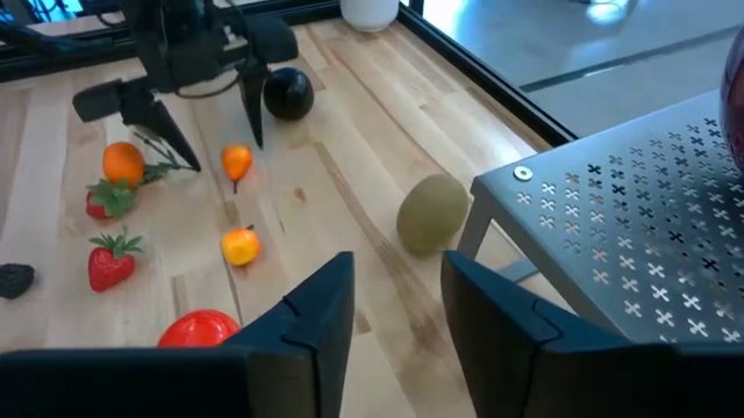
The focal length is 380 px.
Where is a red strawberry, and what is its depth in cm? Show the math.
Pixel: (112, 265)
Edges: (106, 234), (122, 280)
Apparent size = √((122 - 106)² + (280 - 234)²) = 49 px
Actual size ≈ 3.9 cm
Depth = focal length × actual size / apparent size = 380 × 3.9 / 49 = 30.2 cm
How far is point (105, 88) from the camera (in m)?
0.298
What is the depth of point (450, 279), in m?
0.098
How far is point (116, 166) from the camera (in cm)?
34.5
